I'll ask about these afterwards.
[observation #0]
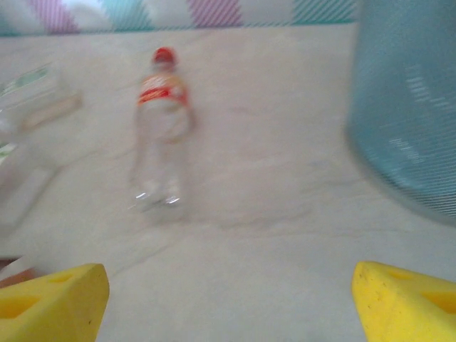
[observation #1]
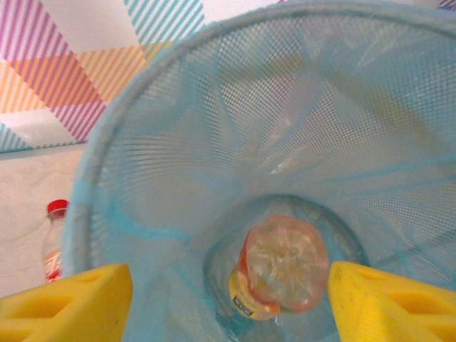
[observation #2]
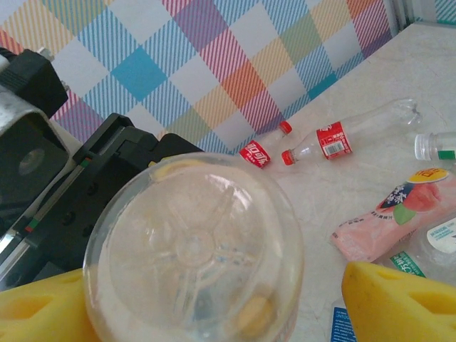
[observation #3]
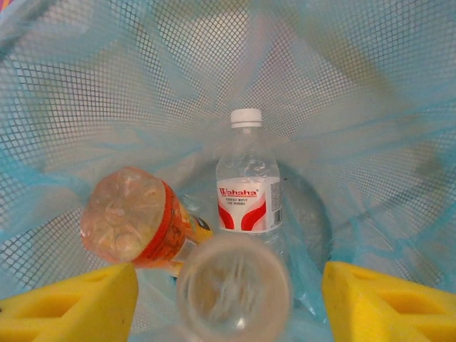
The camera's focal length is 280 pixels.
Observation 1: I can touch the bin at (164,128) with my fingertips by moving 4.1 centimetres to the left, 1.8 centimetres up and 10.5 centimetres forward.
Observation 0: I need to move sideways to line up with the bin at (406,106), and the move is 12.3 centimetres to the right.
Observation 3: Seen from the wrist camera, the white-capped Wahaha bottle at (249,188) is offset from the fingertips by 2.2 centimetres to the right.
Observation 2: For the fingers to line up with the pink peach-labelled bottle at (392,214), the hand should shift 21.3 centimetres to the right.
